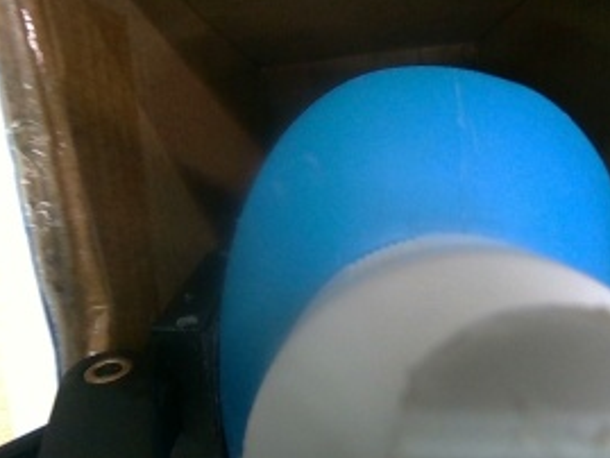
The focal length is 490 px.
farther from camera: the surface at x=180, y=338 or the surface at x=7, y=336? Answer in JSON.
Answer: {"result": "surface at x=7, y=336"}
I want to know how far the surface at x=7, y=336 is from the surface at x=180, y=338. Measure in inches. Answer in JSON.
Answer: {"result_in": 8.7}
Please report the distance between the lens and the surface at x=407, y=214. Measure in inches. Answer in JSON.
Answer: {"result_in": 2.9}
